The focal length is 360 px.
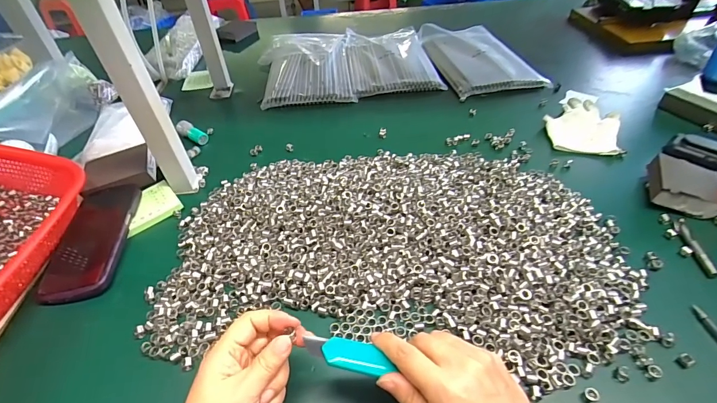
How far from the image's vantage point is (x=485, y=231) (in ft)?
1.372

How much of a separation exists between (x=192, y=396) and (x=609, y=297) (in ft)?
1.261

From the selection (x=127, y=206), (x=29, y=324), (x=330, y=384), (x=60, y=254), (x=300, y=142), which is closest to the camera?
(x=330, y=384)

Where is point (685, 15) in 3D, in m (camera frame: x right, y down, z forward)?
(0.813, -0.462, 0.886)

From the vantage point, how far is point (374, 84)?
727 mm

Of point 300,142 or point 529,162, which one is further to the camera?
point 300,142

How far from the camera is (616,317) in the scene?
1.120 feet

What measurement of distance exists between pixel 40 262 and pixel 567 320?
58.0cm

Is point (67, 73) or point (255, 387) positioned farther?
point (67, 73)

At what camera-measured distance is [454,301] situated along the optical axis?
35.7 cm

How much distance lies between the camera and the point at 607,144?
0.545m

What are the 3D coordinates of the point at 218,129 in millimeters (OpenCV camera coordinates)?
(-254, -131, 648)

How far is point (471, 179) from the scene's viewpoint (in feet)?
1.644

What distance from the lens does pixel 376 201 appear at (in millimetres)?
441

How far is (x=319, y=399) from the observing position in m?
0.312

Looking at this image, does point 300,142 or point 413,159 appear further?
point 300,142

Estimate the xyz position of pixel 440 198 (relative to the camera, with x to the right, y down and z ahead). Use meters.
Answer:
(0.105, -0.004, 0.453)

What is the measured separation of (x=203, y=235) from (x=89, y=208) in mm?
180

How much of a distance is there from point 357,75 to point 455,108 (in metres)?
0.222

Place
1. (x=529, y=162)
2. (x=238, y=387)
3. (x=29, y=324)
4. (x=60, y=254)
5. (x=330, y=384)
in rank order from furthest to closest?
1. (x=529, y=162)
2. (x=60, y=254)
3. (x=29, y=324)
4. (x=330, y=384)
5. (x=238, y=387)

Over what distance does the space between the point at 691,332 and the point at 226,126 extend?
700 millimetres

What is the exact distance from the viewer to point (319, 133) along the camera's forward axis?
635mm

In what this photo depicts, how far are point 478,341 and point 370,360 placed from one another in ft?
0.403
